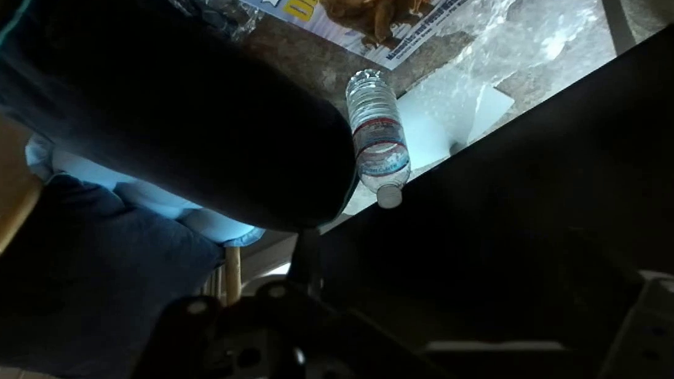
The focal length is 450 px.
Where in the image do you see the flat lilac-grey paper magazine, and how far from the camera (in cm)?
(360, 10), 50.5 cm

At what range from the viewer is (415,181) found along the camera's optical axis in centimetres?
65.4

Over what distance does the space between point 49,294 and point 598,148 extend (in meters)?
0.888

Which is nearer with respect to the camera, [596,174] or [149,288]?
[596,174]

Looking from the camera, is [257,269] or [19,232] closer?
[19,232]

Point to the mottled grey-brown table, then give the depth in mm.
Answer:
[315, 63], 576 mm

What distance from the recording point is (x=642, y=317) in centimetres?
9.3

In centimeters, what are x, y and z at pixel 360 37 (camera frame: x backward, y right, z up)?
(-53.8, 2.9, 18.2)

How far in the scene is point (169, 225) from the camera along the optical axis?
0.999 metres

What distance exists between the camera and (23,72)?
376 millimetres

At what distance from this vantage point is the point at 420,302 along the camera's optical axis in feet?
1.890

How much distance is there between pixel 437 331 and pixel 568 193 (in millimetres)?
222

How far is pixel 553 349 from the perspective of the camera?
3.71 inches

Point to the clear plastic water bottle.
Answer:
(379, 136)

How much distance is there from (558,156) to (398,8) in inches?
9.71

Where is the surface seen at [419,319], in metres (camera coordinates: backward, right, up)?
(-0.566, 0.105, -0.164)

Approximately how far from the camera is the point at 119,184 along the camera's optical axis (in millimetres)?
901

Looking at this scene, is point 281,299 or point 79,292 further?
point 79,292

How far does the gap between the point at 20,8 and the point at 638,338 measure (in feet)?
1.458

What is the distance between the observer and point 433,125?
2.184ft
